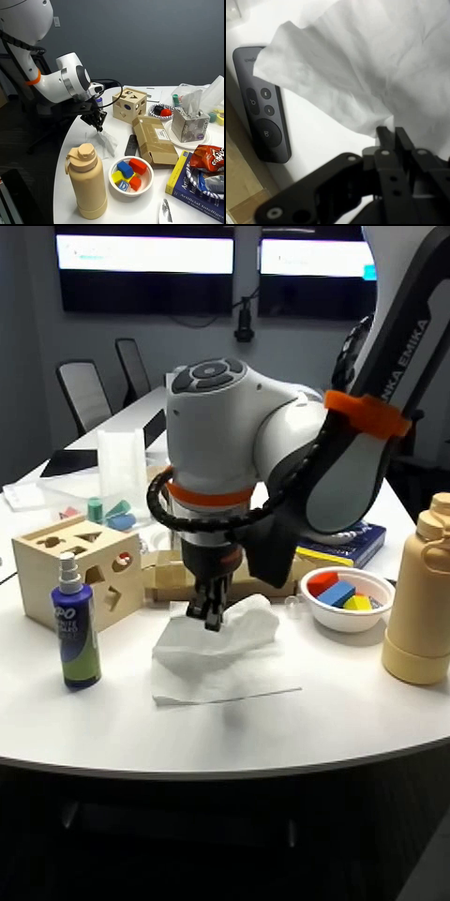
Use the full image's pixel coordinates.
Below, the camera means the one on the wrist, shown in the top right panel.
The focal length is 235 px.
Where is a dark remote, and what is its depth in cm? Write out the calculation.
Position in the image: (262, 105)
Edge pixels: (249, 46), (278, 162)
Span in the image = sqrt((278 - 249)**2 + (162 - 46)**2) = 120 px
True span ~ 13.9 cm
Distance from the camera = focal length * true span / span in the image = 235 * 13.9 / 120 = 27.2 cm
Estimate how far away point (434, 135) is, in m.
0.202
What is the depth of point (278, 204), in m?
0.088
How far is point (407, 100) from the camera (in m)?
0.202
